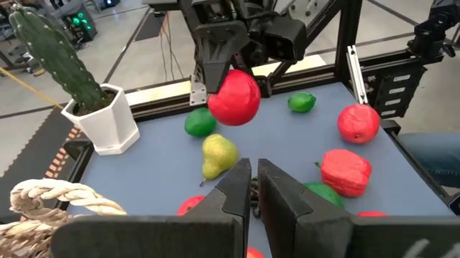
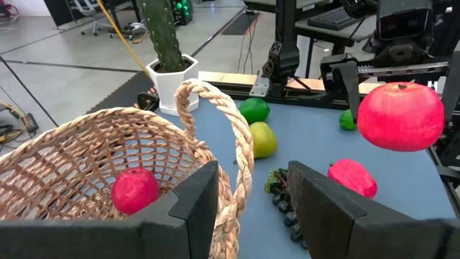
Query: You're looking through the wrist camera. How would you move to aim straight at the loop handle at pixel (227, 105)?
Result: left: 0.013 m and up: 0.019 m
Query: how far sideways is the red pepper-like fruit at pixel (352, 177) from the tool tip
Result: right: 0.204 m
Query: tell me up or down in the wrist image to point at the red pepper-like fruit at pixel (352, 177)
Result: down
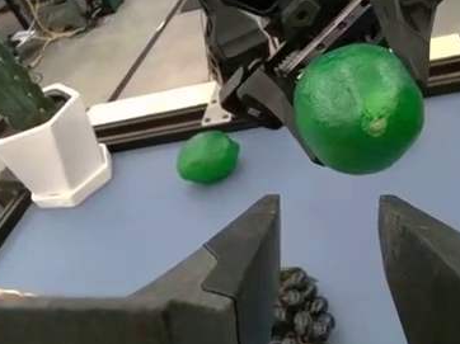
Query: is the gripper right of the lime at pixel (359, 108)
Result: no
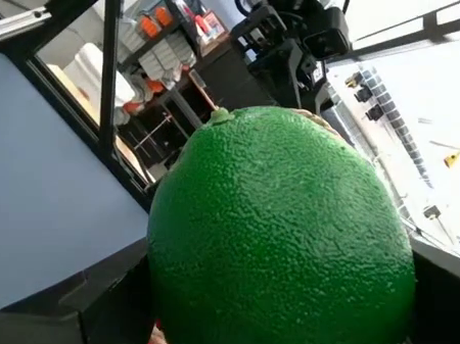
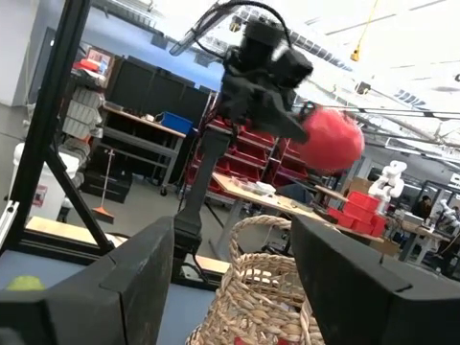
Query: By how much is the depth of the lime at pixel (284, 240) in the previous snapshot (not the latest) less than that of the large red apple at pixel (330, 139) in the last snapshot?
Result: 0.315 m
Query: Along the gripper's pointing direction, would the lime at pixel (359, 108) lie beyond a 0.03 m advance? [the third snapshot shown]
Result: yes
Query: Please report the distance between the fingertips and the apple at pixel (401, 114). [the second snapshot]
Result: 0.194 m
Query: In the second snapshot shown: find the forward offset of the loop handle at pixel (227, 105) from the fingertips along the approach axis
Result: 0.057 m
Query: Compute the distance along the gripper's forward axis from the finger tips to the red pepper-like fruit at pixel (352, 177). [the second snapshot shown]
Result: 0.262 m
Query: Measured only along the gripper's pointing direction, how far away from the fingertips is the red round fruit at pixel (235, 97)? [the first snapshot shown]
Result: 0.160 m
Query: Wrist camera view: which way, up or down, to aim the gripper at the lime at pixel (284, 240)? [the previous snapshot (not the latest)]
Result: up
